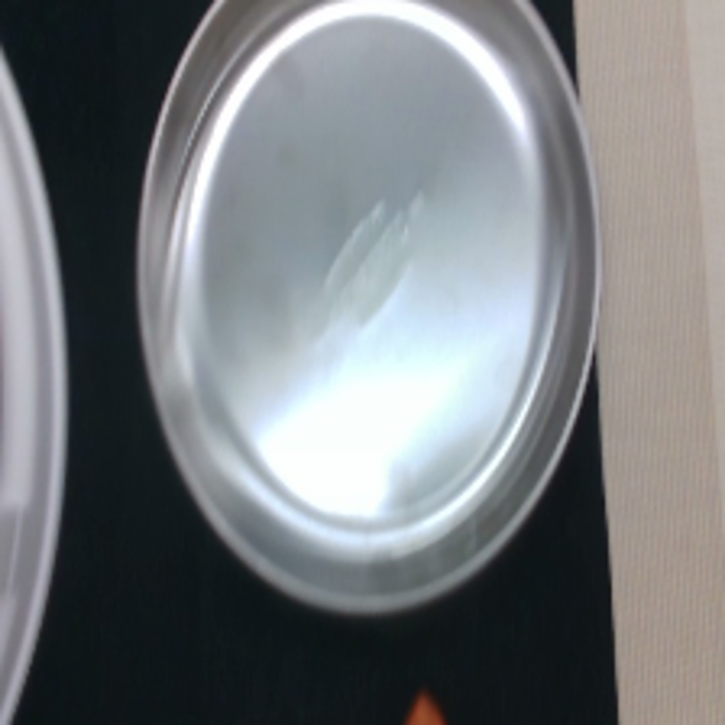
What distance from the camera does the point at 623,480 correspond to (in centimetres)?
29.6

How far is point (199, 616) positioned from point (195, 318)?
7.3cm

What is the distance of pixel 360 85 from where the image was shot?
0.993 feet

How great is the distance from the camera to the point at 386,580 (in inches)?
11.35

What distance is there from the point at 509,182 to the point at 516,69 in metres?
0.03

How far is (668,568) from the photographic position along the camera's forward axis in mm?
294

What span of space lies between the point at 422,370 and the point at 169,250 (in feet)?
0.32

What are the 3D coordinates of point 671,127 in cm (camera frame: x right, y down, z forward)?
(11.3, -6.0, 30.4)

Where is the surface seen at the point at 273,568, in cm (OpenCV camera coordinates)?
(-3.6, 4.9, 28.5)

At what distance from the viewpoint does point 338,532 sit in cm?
29.1

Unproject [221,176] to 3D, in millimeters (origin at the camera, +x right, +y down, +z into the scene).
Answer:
(-58, -47, 301)

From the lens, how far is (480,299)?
0.978 ft

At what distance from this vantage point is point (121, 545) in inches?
11.62

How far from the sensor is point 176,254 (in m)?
0.30

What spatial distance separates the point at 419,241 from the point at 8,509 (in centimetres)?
16.0

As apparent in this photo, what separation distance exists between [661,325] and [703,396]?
0.02 meters

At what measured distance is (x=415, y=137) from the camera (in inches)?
11.88

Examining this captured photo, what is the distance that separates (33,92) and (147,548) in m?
0.12
